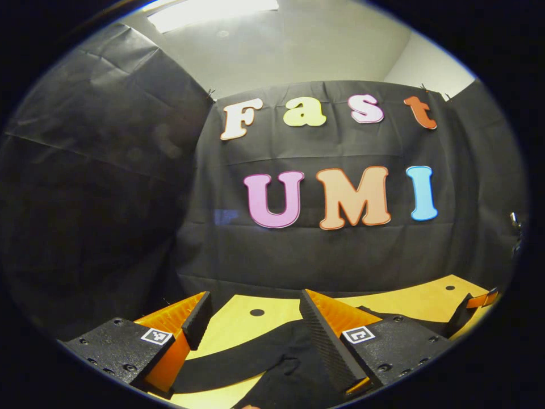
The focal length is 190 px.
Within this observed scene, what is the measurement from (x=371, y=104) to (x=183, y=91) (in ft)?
3.265

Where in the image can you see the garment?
(256, 360)

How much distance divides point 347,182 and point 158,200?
84.0 cm

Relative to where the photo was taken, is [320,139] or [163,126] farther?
[320,139]

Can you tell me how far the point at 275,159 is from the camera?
865 mm

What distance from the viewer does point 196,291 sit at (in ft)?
2.802

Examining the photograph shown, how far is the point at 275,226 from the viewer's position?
83.2cm

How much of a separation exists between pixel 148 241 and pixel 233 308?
472 mm

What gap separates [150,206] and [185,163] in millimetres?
366

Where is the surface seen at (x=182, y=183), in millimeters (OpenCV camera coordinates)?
(-480, -128, 875)

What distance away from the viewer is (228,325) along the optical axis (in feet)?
1.402

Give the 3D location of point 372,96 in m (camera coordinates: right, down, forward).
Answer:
(0.568, -0.667, 0.698)

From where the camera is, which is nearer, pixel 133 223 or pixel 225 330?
pixel 225 330

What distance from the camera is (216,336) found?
1.178 ft

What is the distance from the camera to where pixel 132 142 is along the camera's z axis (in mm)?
473

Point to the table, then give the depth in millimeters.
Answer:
[233,324], 438 millimeters

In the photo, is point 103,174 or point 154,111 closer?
point 103,174

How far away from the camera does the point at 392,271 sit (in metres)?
0.648

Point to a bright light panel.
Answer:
(211, 8)

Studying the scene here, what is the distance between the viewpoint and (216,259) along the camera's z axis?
88.4cm
